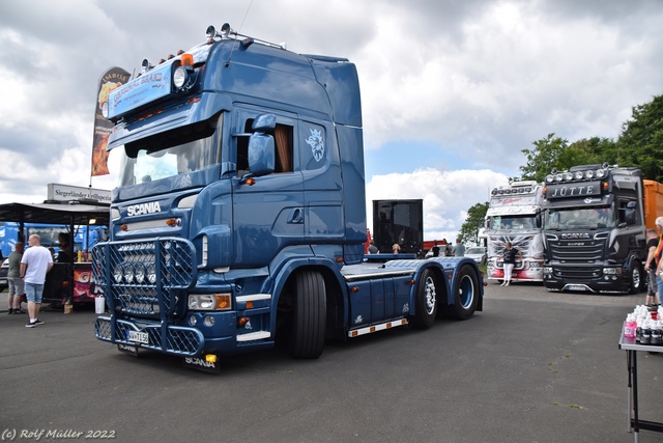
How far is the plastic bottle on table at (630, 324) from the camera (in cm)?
380.2
